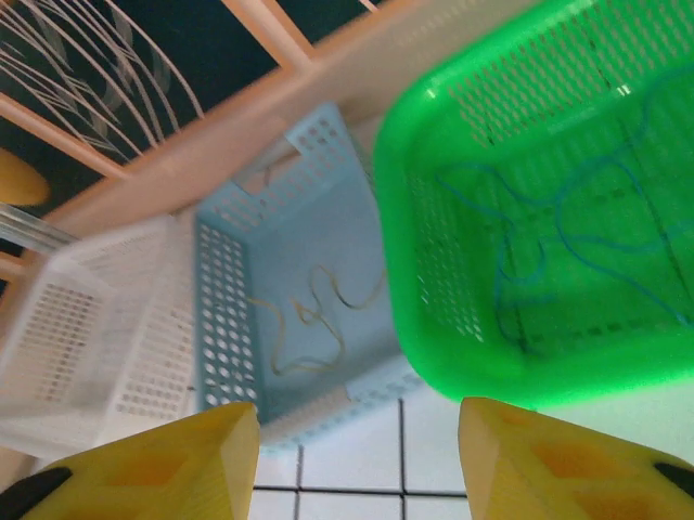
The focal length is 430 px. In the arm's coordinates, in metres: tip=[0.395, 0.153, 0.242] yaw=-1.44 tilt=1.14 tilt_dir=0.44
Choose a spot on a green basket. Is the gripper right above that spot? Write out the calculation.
Green basket: pixel (542, 374)
Going straight down, the gripper lands at: (571, 496)
Error right in the picture ≈ 0.016 m, after correcting for the viewing angle (in raw pixels, the point is left of the landing spot)
Error up in the picture ≈ 0.046 m
Picture right, in the arm's axes = (cos(yaw), sin(yaw)) = (cos(-1.44), sin(-1.44)) = (0.130, -0.991)
Picture up, in the arm's axes = (-sin(yaw), cos(yaw)) = (0.991, 0.130)
Move = error right × picture right + error up × picture up = 0.016 × (0.130, -0.991) + 0.046 × (0.991, 0.130) = (0.048, -0.010) m
Target = tip + move = (0.395, 0.153) + (0.048, -0.010) = (0.443, 0.143) m
Distance to move = √(0.048² + (-0.010)²) = 0.049 m
Lined up (within 0.02 m)? 0.049 ≥ 0.02, so no
